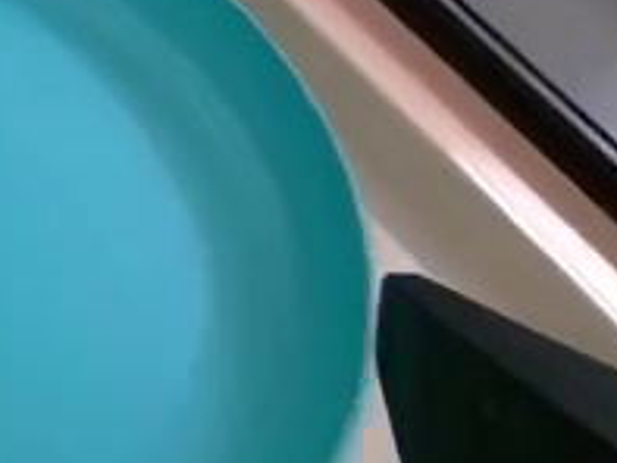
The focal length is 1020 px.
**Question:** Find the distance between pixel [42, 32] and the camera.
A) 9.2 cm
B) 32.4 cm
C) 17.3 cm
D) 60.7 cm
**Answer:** B) 32.4 cm

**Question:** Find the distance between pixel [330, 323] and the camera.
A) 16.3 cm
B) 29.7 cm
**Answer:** B) 29.7 cm

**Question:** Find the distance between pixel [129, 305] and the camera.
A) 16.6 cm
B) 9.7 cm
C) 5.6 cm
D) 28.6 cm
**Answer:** D) 28.6 cm

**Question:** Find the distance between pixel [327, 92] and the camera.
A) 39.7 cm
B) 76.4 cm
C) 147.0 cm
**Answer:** A) 39.7 cm

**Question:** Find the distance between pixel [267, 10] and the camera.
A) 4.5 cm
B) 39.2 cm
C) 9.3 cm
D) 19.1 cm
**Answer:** B) 39.2 cm

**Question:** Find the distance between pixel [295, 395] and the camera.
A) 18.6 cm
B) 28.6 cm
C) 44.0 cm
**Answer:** B) 28.6 cm

